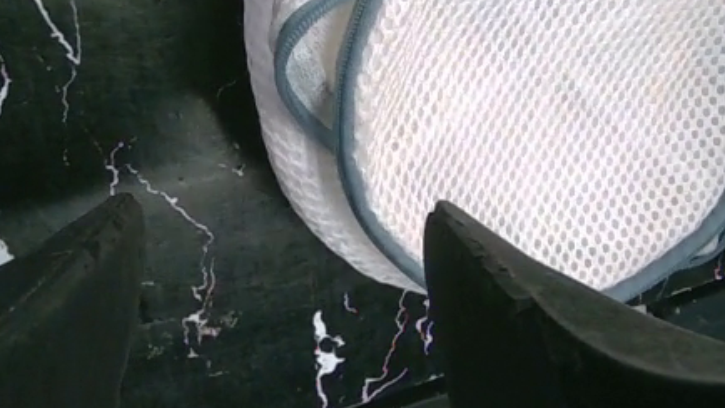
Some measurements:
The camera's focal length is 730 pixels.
**Question:** What is the lateral distance, with direction, from the gripper tips to the laundry bag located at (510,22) in inches? Reply in plain English.
**Answer:** Roughly 2.5 in to the right.

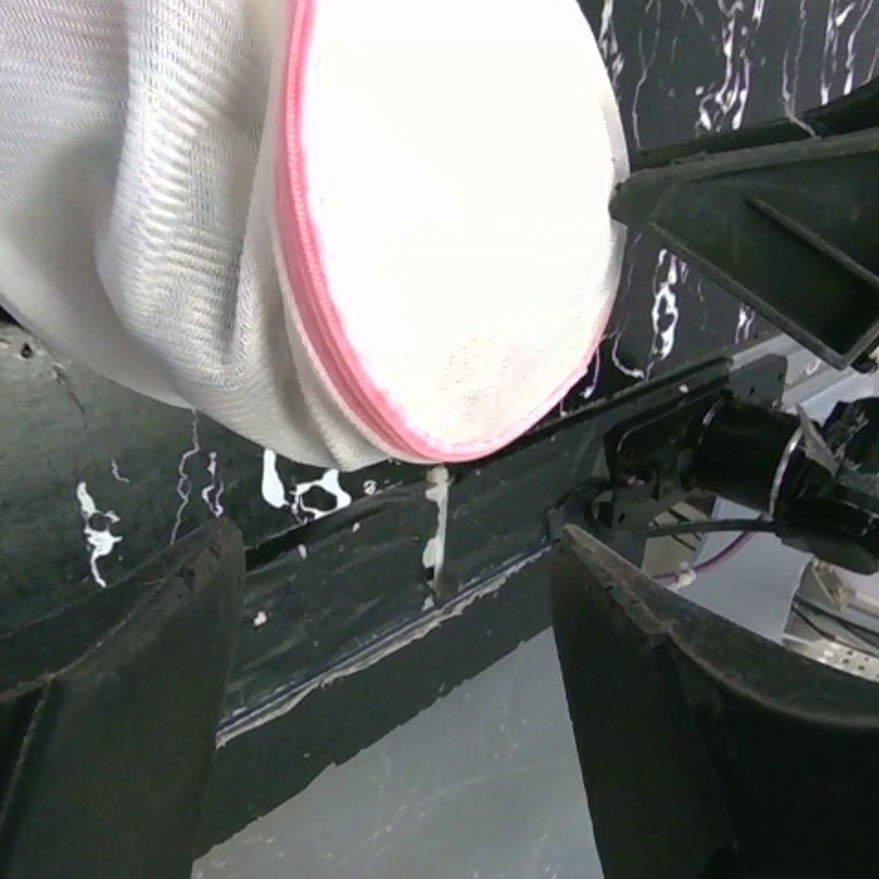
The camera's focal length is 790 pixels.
**Question:** What is the lateral distance, with direction, from the gripper tips to the bag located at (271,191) in inches? Reply in plain English.
**Answer:** Roughly 0.9 in to the left.

